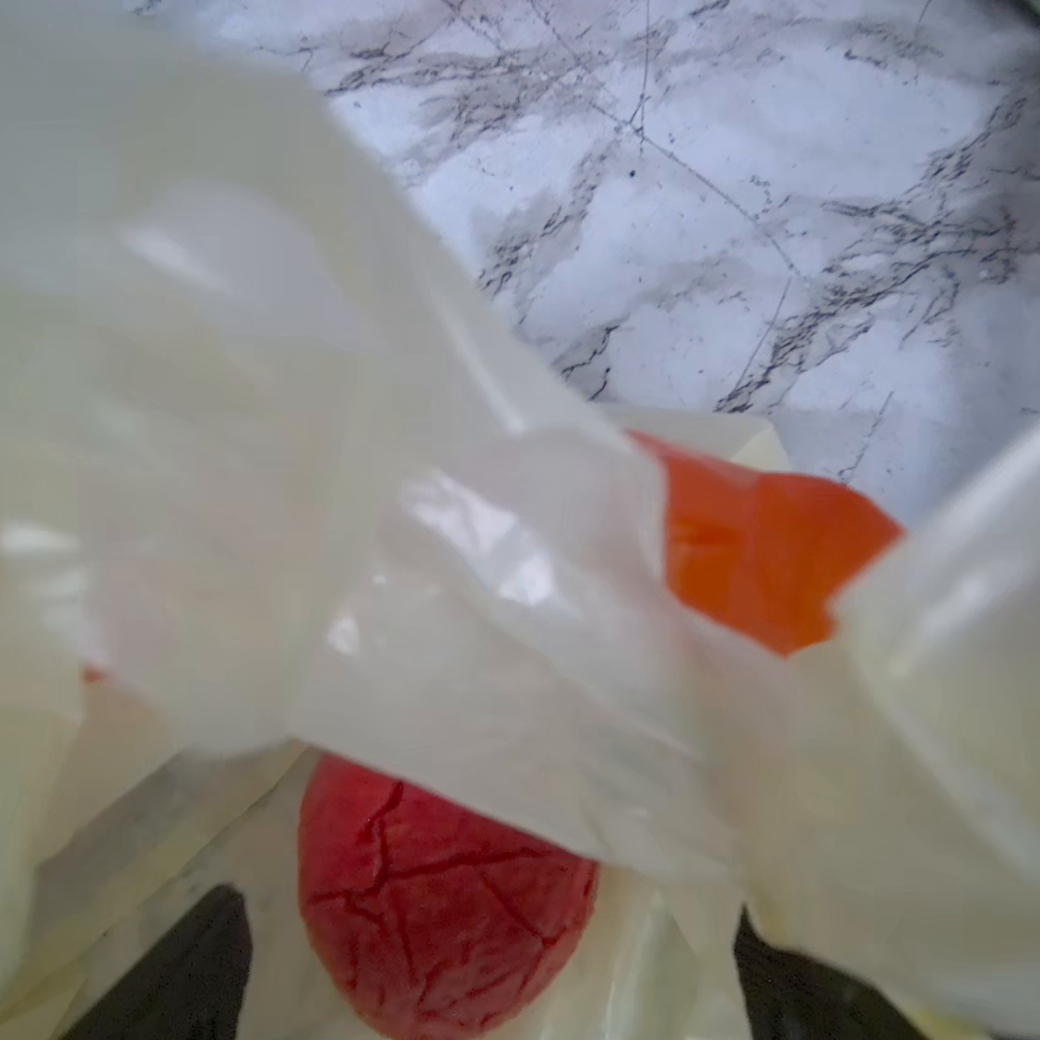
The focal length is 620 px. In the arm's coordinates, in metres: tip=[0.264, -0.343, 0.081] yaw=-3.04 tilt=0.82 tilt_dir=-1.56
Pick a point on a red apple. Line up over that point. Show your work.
Red apple: pixel (443, 921)
Going straight down, the gripper lands at: (470, 892)
Gap right in the picture ≈ -0.005 m
Gap up in the picture ≈ -0.004 m
Picture right, in the arm's axes = (cos(yaw), sin(yaw)) = (cos(-3.04), sin(-3.04)) = (-0.995, -0.101)
Picture up, in the arm's axes = (-sin(yaw), cos(yaw)) = (0.101, -0.995)
Move = gap right × picture right + gap up × picture up = -0.005 × (-0.995, -0.101) + (-0.004) × (0.101, -0.995) = (0.005, 0.004) m
Target = tip + move = (0.264, -0.343) + (0.005, 0.004) = (0.269, -0.339) m
Distance to move = √(0.005² + 0.004²) = 0.006 m
Lined up already (within 0.02 m)? 0.006 < 0.02, so yes
